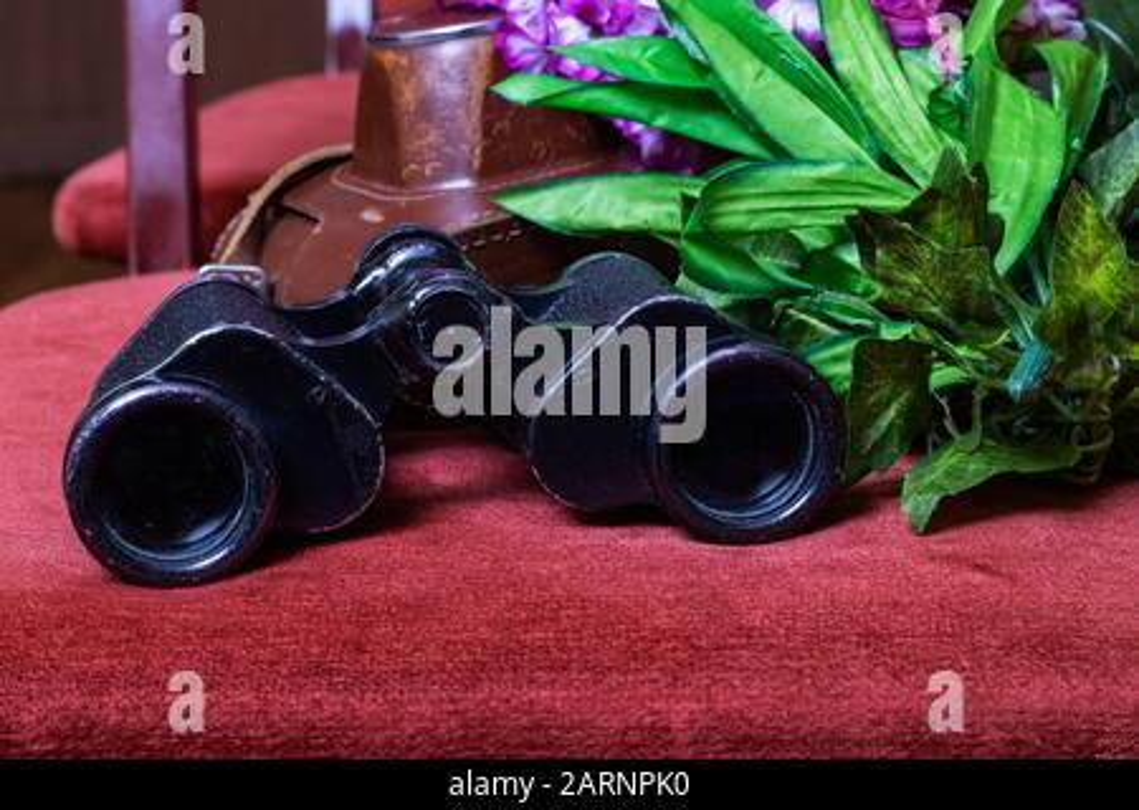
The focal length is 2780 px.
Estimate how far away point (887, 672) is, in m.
0.584
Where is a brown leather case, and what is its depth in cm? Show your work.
Position in the image: (423, 168)
Edges: (216, 249), (601, 122)
Span in the image = √((601 − 216)² + (249 − 122)²) = 405 px
Physical span ≈ 11.0 cm
Distance from the camera = focal length × physical span / span in the image = 2780 × 11.0 / 405 = 75.5 cm
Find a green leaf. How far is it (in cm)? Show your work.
Position in the image: (641, 107)
Edges: (499, 84), (770, 150)
Span in the image = √((770 − 499)² + (150 − 84)²) = 279 px
Physical span ≈ 7.2 cm
Distance from the camera = focal length × physical span / span in the image = 2780 × 7.2 / 279 = 71.7 cm
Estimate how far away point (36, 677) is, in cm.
58.0
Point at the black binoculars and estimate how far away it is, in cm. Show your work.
Position in the image: (444, 350)
Edges: (79, 426), (831, 396)
Span in the image = √((831 − 79)² + (426 − 396)²) = 753 px
Physical span ≈ 17.4 cm
Distance from the camera = focal length × physical span / span in the image = 2780 × 17.4 / 753 = 64.2 cm
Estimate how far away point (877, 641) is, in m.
0.594
